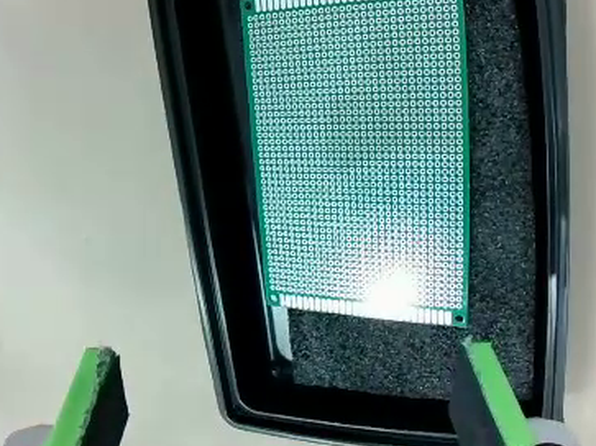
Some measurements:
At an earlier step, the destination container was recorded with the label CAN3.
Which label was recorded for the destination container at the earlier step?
The destination container was recorded with the label CAN3.
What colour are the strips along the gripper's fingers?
Bright green
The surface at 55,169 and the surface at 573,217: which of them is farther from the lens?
the surface at 55,169
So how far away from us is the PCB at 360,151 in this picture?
20.5 centimetres
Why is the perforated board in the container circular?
The perforated board is not circular; it is rectangular.
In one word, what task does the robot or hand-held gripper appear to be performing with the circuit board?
Picking
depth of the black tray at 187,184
21.2 centimetres
